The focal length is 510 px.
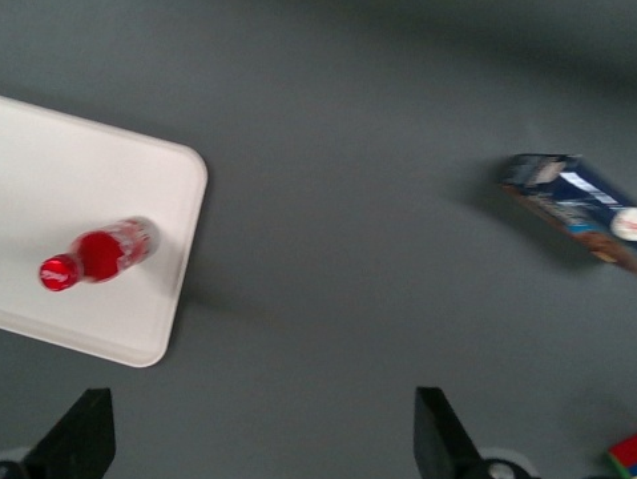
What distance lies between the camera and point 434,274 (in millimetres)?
590

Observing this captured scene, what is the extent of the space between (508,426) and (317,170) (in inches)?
14.82

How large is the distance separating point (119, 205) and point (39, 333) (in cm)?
18.5

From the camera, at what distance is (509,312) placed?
1.963ft

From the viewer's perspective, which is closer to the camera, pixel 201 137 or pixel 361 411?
pixel 201 137

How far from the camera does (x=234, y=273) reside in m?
0.59

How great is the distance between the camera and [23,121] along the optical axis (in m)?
0.55

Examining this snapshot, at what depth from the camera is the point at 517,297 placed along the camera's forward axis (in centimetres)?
59.6

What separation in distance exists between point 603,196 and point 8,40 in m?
0.62

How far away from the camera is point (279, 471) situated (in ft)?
2.07

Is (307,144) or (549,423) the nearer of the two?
(307,144)

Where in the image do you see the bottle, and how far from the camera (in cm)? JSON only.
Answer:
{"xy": [99, 256], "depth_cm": 44.4}

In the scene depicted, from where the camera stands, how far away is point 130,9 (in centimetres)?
53.6

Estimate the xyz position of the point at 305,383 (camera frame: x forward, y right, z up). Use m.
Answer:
(0.611, -0.016, -0.170)

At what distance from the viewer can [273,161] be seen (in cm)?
56.6

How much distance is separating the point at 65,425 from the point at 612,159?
1.985 feet

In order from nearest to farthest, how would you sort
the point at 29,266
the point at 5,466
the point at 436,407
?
1. the point at 5,466
2. the point at 436,407
3. the point at 29,266

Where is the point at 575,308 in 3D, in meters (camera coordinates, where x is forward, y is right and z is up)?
(0.599, 0.291, -0.077)
